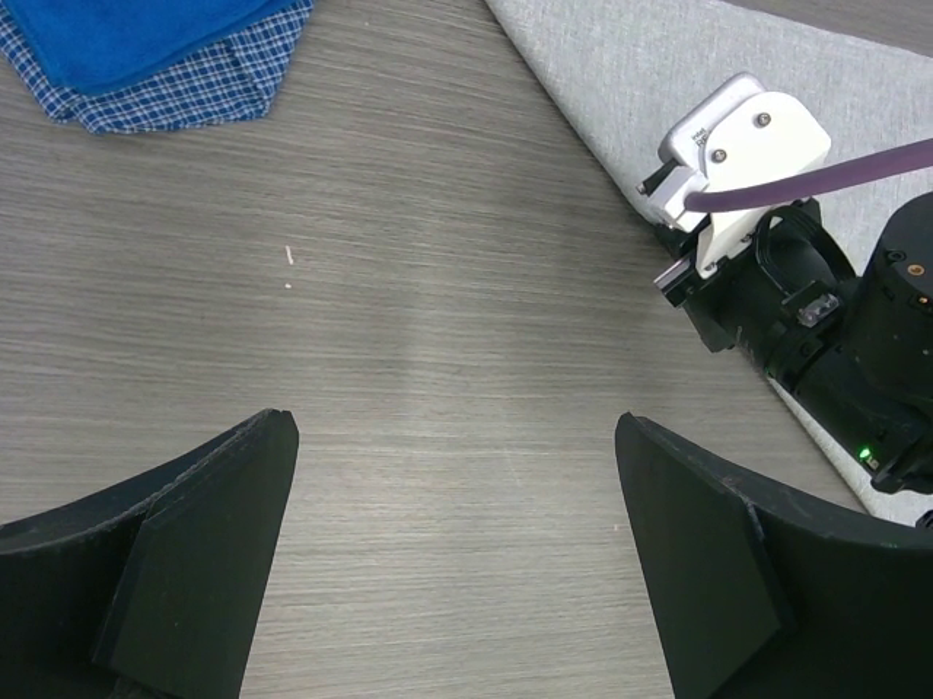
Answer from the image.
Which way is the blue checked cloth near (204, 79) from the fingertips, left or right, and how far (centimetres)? left by 13.6
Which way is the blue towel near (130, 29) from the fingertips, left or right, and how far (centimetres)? left by 16.0
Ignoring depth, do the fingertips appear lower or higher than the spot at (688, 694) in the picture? higher
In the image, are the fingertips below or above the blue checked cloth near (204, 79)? below
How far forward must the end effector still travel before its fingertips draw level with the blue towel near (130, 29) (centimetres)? 21.8
